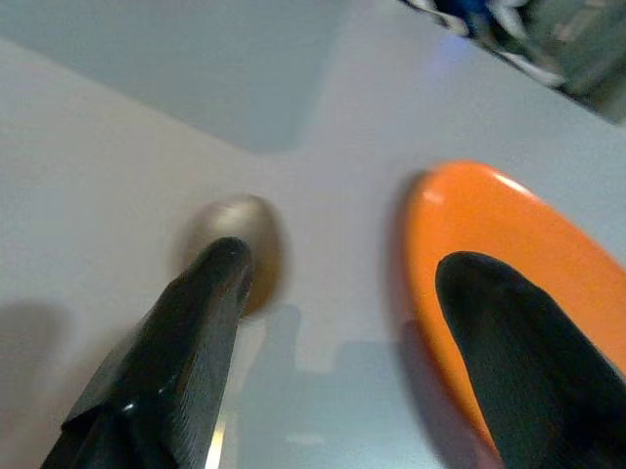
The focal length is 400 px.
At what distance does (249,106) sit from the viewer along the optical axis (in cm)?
26.0

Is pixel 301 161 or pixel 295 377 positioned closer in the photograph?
pixel 295 377

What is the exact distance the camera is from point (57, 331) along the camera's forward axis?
0.132 metres

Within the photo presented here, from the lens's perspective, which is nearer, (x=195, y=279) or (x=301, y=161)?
(x=195, y=279)

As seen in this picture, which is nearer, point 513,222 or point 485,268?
point 485,268

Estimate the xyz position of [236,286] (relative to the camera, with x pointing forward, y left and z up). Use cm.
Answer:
(9.1, 1.8, -1.2)

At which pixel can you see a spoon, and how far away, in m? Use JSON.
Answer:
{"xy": [240, 245], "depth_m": 0.102}

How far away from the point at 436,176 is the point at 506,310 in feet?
0.650

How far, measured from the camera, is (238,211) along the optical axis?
196mm

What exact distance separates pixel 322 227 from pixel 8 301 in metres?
0.136

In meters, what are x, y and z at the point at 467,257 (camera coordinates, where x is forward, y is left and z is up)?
(0.097, -0.037, -0.006)

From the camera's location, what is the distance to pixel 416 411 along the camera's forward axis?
16.9 centimetres

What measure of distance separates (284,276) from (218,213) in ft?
0.143

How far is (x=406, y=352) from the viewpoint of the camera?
0.610 feet

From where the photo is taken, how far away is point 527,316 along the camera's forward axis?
0.072 m

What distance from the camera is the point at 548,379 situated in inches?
2.48

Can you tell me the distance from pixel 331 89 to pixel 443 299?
0.826 ft

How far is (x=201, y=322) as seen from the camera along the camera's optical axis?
0.068m
